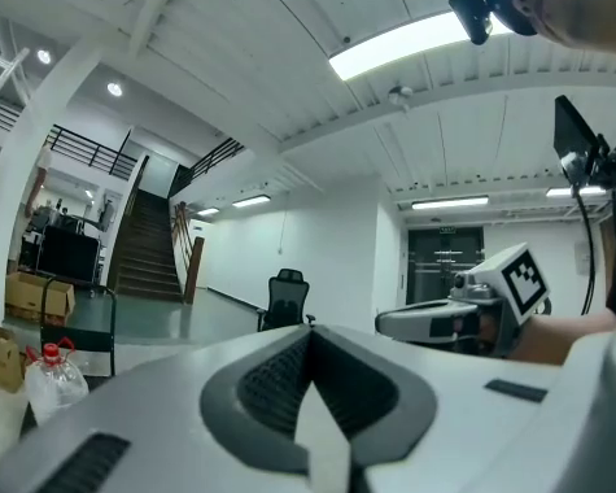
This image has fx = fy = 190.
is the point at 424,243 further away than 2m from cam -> yes
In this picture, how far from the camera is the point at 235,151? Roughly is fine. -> 3.7m
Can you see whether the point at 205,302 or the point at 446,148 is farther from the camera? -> the point at 205,302
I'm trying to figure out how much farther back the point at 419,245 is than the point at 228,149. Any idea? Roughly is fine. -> 0.8m
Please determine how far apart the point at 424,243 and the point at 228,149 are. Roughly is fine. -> 5.3m
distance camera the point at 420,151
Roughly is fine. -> 2.2m
